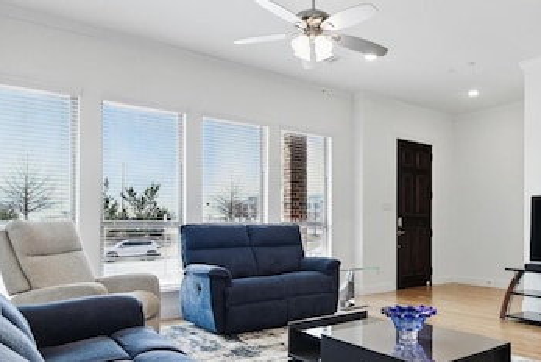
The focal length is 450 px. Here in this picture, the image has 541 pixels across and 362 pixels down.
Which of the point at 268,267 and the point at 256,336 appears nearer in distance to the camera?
the point at 256,336

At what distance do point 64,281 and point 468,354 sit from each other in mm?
2986

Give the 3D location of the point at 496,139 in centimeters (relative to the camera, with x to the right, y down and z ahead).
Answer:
(367, -68, 688)

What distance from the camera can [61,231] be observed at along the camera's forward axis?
3.95 m

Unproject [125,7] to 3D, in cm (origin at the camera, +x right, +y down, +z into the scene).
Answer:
(-122, -150, 440)

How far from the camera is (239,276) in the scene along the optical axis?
4.72 metres

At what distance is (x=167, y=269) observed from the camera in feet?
16.8

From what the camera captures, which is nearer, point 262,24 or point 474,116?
point 262,24

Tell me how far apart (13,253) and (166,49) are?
105 inches

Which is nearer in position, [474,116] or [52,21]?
[52,21]

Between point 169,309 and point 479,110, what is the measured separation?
5.68 m

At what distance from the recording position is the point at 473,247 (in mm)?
7083

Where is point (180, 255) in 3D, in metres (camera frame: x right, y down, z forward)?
(-0.96, 0.84, 5.19)

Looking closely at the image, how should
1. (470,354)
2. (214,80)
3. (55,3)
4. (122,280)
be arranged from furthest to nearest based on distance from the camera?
(214,80), (55,3), (122,280), (470,354)

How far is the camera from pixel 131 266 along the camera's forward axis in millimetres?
4960

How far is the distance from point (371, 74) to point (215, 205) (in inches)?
101

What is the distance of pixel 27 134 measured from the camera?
461 centimetres

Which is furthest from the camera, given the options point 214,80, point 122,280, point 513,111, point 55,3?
point 513,111

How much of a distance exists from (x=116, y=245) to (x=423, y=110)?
5044mm

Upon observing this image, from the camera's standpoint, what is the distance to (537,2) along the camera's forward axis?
3.65 m

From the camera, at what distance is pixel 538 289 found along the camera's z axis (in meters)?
4.60

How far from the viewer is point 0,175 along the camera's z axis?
176 inches

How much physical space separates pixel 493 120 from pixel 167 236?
5.30 m
